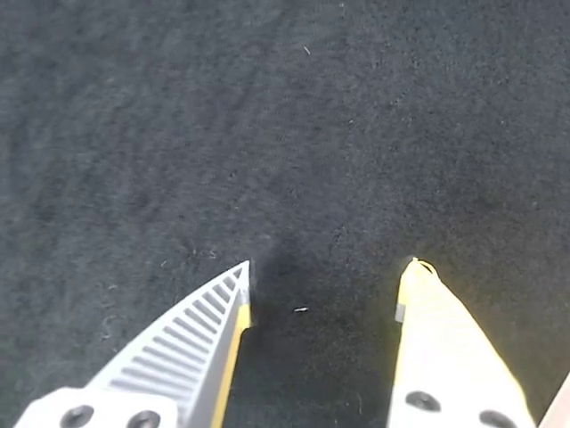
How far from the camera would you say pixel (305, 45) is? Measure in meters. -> about 0.152 m
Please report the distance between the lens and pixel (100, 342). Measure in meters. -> about 0.134 m
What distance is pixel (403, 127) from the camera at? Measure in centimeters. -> about 15.3 cm
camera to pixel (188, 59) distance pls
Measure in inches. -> about 5.8 in
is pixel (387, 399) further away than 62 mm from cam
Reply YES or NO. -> YES
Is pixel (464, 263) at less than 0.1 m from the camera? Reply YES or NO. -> NO
